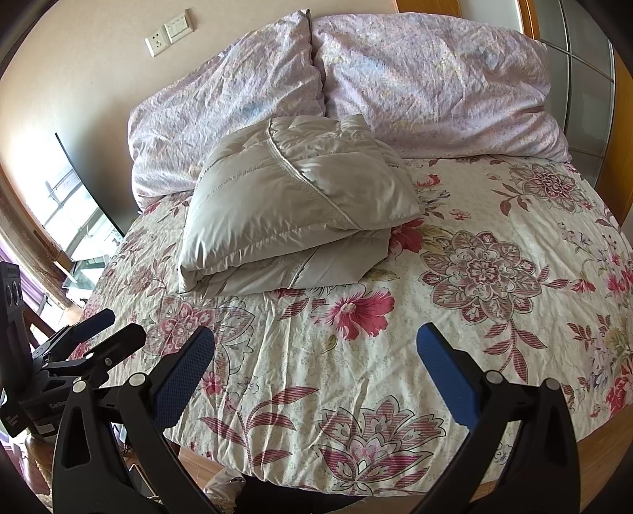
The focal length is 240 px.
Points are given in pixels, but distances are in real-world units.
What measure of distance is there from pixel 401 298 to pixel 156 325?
0.344m

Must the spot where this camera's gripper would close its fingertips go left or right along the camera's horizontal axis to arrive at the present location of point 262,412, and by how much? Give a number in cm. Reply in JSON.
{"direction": "left", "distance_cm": 5.2}

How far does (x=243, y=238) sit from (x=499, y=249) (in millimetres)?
298

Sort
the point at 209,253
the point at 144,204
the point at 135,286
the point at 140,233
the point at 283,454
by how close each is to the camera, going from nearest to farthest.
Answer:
the point at 283,454 < the point at 209,253 < the point at 135,286 < the point at 140,233 < the point at 144,204

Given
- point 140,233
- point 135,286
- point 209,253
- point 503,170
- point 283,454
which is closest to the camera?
point 283,454

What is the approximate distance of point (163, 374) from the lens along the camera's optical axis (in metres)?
0.067

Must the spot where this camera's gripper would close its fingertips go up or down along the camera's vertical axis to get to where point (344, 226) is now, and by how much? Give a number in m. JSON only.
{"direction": "up", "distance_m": 0.066}

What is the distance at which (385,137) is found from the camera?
1.373ft

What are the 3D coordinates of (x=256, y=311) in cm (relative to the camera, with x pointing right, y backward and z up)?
(-7.0, -27.8, -6.5)

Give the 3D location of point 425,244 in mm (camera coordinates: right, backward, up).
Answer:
(137, -281, 16)

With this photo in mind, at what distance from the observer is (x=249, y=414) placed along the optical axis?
7.77 inches

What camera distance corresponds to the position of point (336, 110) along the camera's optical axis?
43.7 cm

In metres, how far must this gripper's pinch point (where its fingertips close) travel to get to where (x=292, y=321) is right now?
0.136

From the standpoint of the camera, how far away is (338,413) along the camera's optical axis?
0.602ft

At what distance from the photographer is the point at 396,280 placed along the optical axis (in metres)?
0.256

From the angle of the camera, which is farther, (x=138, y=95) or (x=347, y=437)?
(x=138, y=95)

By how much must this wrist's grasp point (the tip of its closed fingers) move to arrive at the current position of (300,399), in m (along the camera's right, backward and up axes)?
(-0.015, -0.070, -0.096)

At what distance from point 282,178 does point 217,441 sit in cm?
28.4

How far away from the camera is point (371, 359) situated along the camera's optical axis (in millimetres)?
210

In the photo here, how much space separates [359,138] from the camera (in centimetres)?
27.9

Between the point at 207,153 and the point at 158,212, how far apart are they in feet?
0.731

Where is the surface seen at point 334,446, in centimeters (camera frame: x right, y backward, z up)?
(1.6, -16.3, -16.4)

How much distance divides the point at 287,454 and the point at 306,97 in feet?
1.858

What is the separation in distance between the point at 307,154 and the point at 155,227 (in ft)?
1.509

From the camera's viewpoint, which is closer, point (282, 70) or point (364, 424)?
point (364, 424)

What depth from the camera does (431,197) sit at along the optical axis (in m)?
0.333

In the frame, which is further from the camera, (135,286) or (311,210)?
(135,286)
